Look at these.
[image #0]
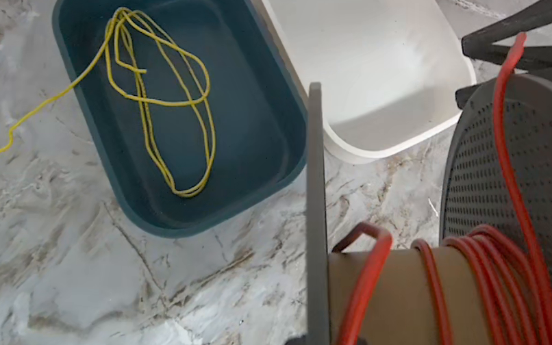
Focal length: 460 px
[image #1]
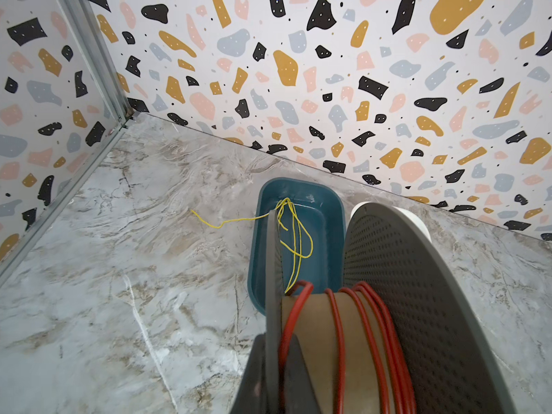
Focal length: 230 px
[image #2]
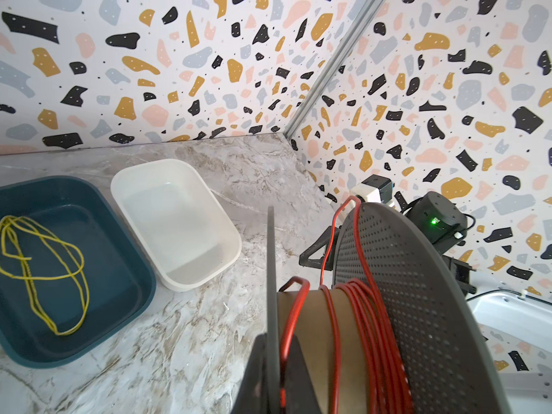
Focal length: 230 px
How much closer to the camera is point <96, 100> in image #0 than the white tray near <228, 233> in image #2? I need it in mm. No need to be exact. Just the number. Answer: 79
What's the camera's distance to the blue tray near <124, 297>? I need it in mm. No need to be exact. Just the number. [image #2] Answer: 379
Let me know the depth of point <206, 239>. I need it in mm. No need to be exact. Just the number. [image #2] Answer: 509
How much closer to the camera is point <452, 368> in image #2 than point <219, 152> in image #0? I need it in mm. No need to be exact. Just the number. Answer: 371
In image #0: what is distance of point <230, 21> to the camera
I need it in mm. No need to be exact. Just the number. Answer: 474
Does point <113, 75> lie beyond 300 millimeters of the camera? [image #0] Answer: Yes
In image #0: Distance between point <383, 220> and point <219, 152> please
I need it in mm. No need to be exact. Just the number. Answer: 169
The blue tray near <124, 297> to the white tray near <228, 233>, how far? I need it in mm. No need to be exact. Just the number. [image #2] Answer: 205
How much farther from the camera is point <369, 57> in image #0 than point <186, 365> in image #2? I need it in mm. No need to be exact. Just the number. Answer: 109
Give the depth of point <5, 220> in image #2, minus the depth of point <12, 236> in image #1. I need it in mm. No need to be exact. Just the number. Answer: -78
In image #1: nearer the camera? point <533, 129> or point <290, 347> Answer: point <290, 347>
